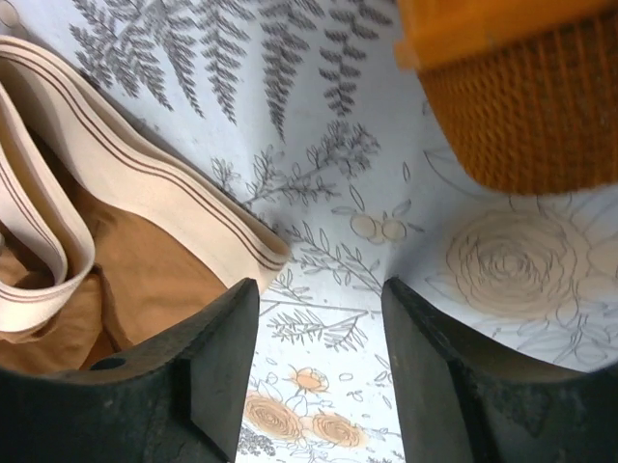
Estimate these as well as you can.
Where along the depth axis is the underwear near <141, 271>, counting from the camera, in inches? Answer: 7.9 inches.
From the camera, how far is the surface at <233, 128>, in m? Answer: 0.141 meters.
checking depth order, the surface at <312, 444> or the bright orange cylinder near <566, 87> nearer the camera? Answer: The bright orange cylinder near <566, 87>.
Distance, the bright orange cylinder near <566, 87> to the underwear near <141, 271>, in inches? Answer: 7.4 inches.
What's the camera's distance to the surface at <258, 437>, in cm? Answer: 26.0 centimeters.
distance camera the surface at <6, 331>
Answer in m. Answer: 0.178 meters.
